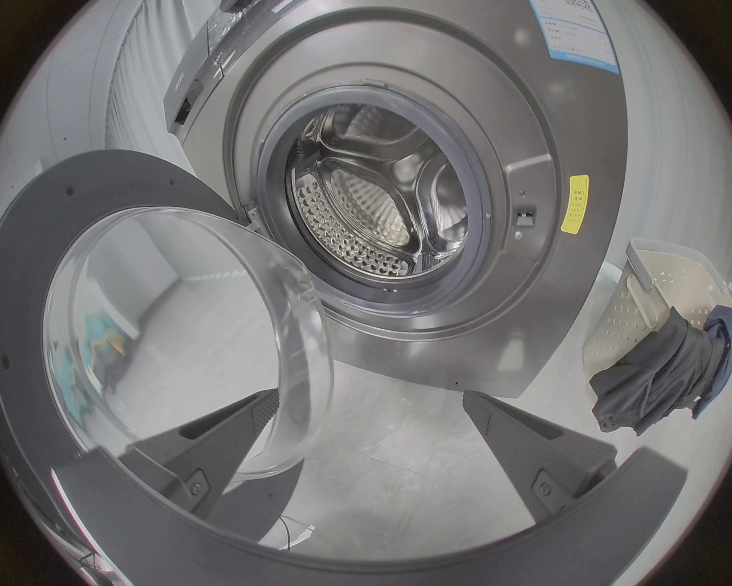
- nearer item, the spot at <333, 194> vs the spot at <489, 130>: the spot at <489, 130>
- the spot at <420, 189> camera distance: 437 mm
- the spot at <222, 322> camera range: 1160 mm
- camera range to the spot at <355, 353>: 526 mm
- range to the spot at <411, 295>: 315 mm
